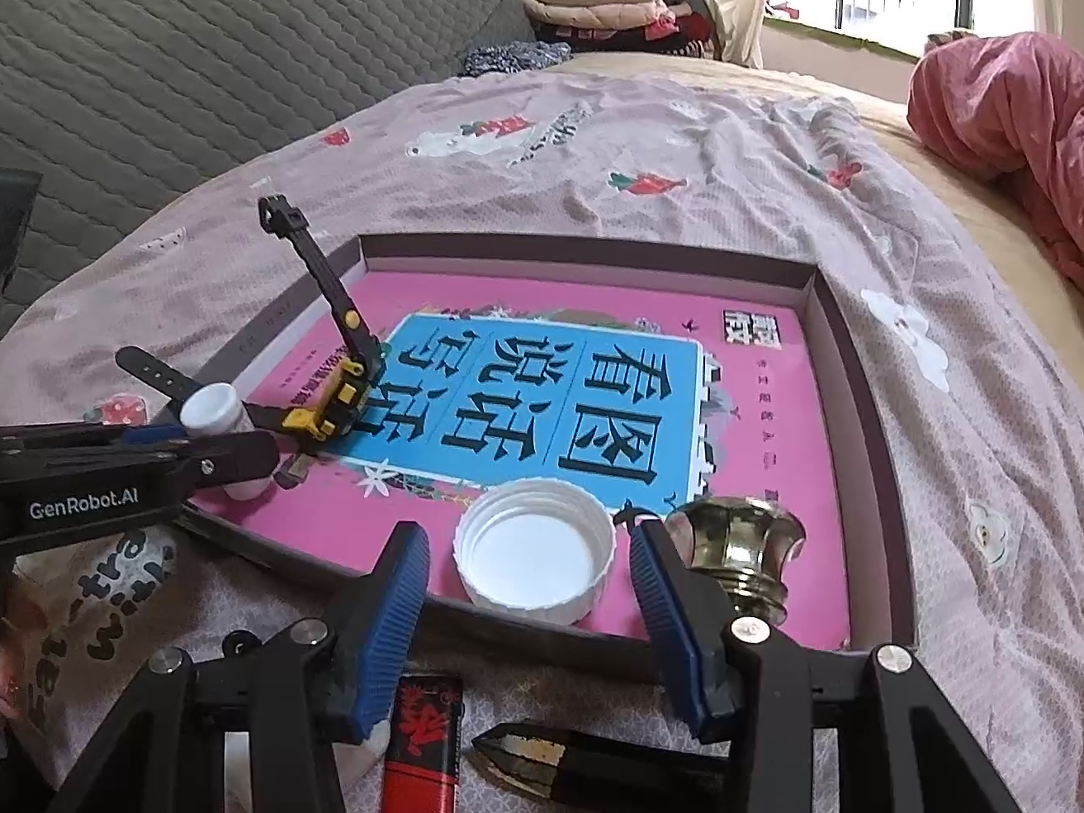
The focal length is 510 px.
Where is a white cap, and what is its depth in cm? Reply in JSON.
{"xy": [535, 584], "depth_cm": 14.6}
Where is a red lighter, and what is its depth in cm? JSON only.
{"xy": [419, 775], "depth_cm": 11.6}
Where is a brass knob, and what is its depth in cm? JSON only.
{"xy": [741, 551], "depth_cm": 12.0}
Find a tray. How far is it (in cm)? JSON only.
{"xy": [863, 403], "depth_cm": 17.5}
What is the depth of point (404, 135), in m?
0.604
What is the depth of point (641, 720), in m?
0.126
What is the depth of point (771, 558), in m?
0.119
